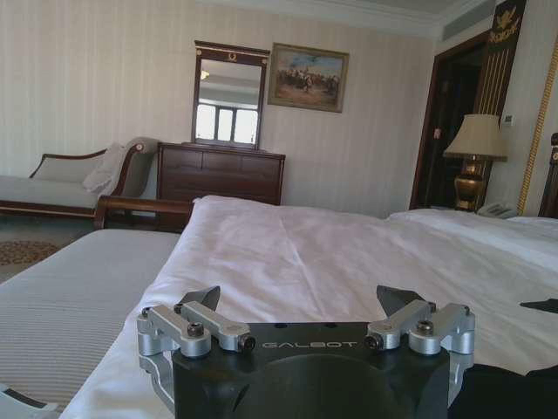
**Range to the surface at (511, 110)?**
approximately 8.4 ft

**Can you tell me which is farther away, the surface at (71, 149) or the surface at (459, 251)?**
the surface at (71, 149)

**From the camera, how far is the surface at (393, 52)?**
approximately 11.9 ft

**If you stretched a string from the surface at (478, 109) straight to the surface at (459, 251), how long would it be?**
approximately 7.7 ft

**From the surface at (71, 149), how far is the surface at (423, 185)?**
approximately 12.1 ft

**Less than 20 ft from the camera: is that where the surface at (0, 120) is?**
yes

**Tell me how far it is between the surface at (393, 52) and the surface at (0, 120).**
approximately 13.1 ft

